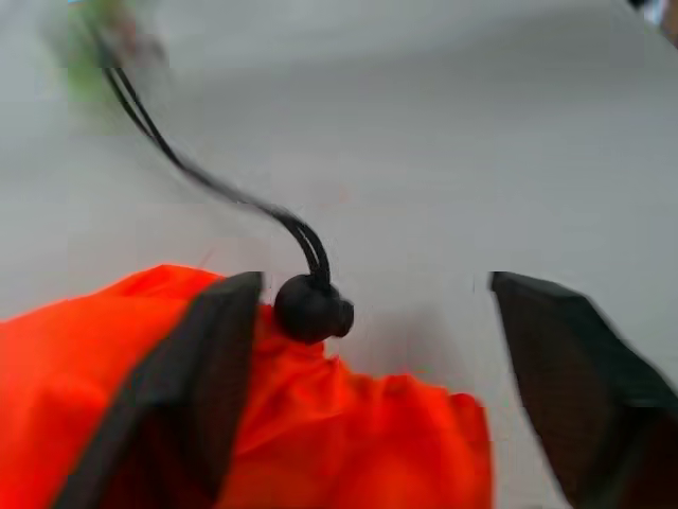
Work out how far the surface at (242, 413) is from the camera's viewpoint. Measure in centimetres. 8.7
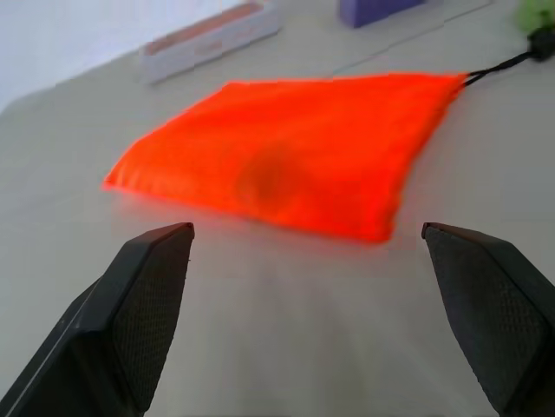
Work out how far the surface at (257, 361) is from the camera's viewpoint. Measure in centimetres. 11.1
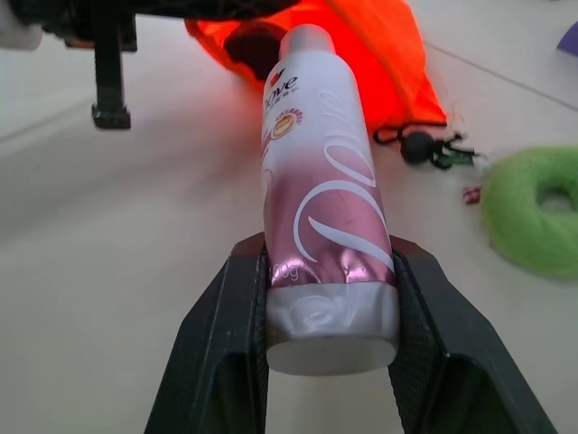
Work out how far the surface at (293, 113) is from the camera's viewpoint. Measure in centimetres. 11.1
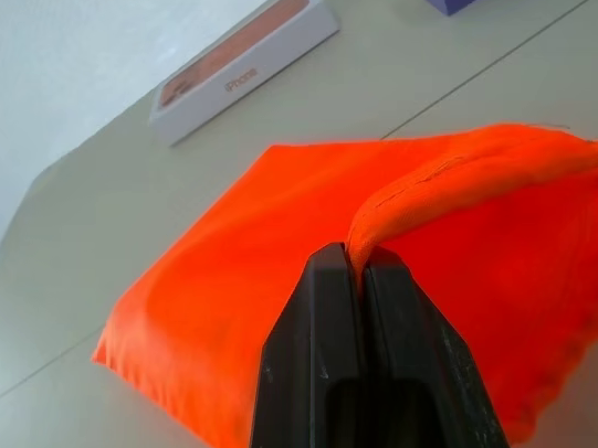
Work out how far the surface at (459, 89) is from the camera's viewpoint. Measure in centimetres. 21.0
